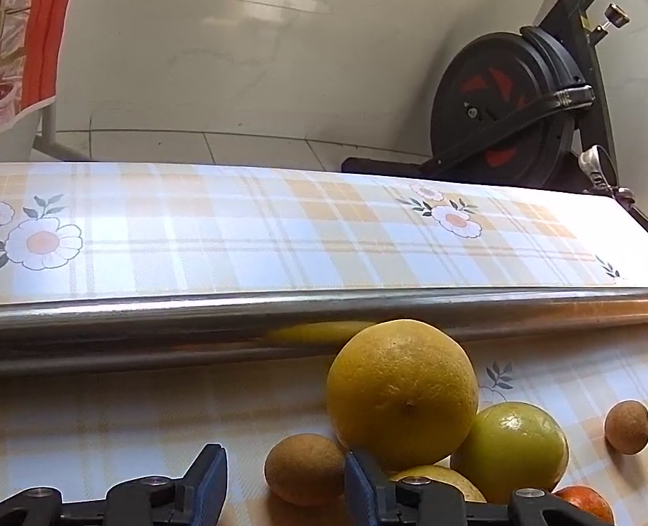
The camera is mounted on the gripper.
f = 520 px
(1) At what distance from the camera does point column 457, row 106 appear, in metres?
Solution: 1.300 metres or so.
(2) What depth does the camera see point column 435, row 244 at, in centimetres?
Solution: 33.1 centimetres from the camera.
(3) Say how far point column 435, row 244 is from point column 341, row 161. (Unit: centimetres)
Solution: Estimated: 116.1 centimetres.
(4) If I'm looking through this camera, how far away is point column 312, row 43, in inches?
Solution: 50.5 inches from the camera.
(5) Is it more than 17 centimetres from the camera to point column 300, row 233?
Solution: Yes.
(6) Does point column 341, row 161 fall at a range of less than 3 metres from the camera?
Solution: Yes.
